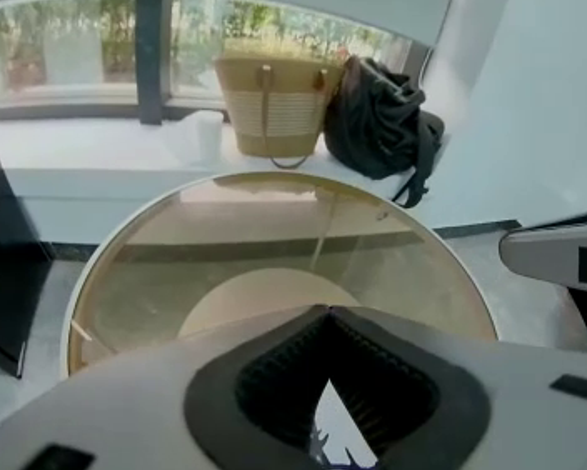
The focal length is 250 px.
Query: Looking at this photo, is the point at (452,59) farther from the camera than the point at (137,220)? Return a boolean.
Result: true
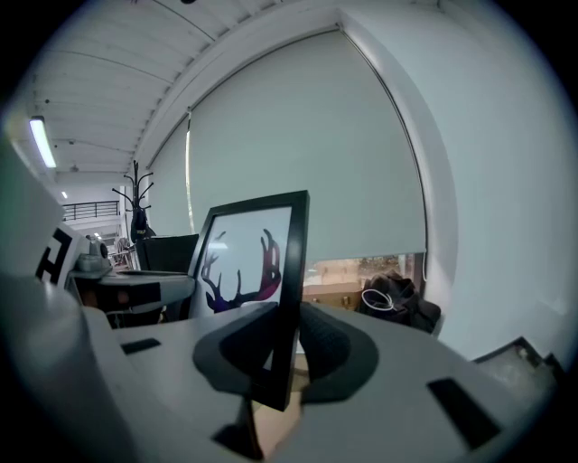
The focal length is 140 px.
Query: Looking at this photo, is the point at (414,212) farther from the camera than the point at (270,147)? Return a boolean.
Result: false
